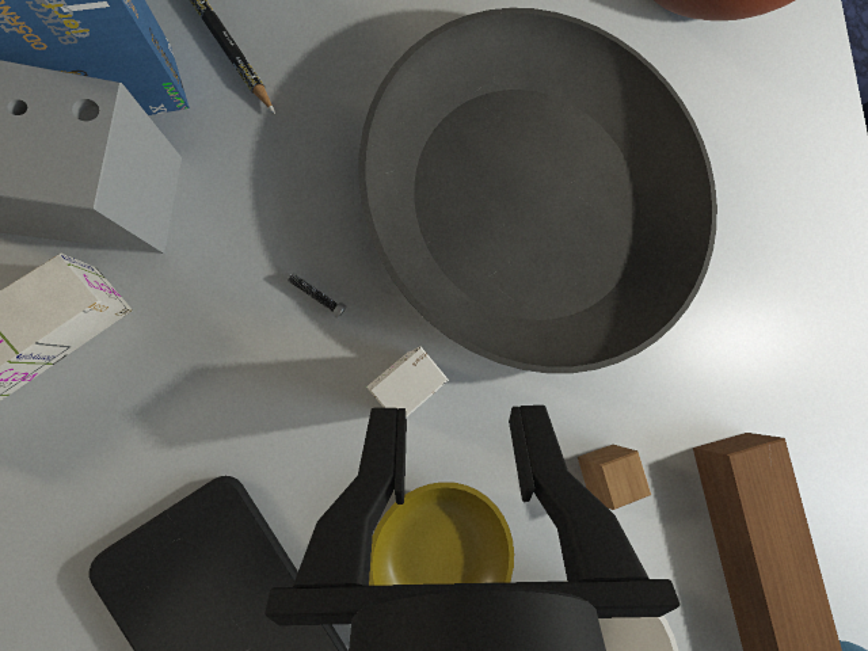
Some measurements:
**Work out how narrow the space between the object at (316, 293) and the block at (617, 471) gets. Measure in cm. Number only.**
16.8

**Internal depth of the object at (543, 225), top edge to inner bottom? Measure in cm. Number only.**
2.8

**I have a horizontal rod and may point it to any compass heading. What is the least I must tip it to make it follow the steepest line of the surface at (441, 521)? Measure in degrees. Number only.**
0

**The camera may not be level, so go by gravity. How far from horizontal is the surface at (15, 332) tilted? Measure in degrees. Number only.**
0

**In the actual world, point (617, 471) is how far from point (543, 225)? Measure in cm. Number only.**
15.6

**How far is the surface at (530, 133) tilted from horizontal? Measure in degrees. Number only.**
0

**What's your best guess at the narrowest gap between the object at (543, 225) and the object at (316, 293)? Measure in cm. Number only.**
3.3

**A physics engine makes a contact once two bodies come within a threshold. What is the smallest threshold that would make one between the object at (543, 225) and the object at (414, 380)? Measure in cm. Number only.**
1.7

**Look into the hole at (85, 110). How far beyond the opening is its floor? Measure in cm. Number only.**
0.5

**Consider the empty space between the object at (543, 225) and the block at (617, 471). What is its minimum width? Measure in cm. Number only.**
5.2

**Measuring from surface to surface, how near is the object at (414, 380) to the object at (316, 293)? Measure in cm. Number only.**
4.1

